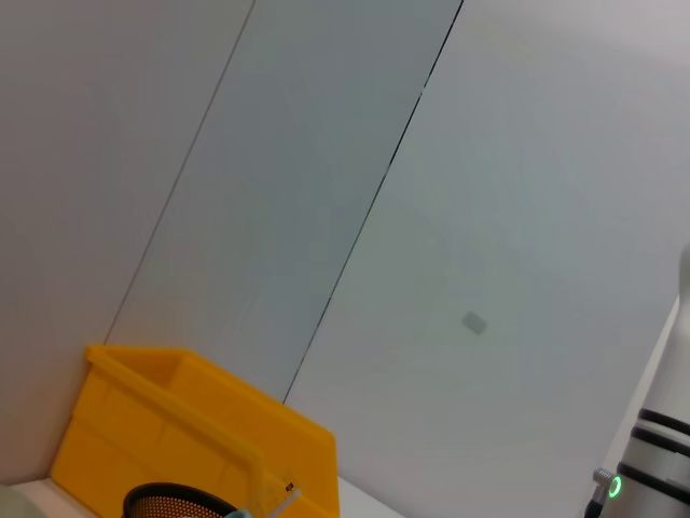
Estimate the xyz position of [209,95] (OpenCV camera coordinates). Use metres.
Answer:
(-0.107, -0.140, 0.551)

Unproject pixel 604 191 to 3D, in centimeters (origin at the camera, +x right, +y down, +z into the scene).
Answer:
(33.7, -9.0, 83.7)

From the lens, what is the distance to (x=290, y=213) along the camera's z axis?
743mm

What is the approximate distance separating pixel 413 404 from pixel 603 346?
249mm

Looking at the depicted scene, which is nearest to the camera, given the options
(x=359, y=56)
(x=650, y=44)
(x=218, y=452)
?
(x=218, y=452)

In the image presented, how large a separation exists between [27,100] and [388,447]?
64.3 cm

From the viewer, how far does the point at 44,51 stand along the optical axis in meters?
0.405

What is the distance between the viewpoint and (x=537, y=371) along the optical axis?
0.835 m

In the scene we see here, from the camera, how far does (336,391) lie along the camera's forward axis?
91.5 cm

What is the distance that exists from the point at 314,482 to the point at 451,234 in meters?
0.419

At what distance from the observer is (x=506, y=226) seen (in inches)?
34.18

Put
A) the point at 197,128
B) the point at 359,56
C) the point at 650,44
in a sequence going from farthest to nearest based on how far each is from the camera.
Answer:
the point at 650,44 > the point at 359,56 > the point at 197,128

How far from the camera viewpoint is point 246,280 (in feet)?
2.344

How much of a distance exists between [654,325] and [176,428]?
1.935ft

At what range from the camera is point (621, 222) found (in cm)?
82.7

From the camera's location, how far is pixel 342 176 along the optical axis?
817 millimetres

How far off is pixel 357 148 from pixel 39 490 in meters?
0.514

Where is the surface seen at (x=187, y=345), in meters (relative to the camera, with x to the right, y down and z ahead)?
(-0.152, 0.084, 0.665)

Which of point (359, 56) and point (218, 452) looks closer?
point (218, 452)

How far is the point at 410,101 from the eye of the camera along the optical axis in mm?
911

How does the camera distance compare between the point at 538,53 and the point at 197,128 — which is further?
the point at 538,53

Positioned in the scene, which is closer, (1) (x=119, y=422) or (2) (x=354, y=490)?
(1) (x=119, y=422)

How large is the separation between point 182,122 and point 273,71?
122 millimetres
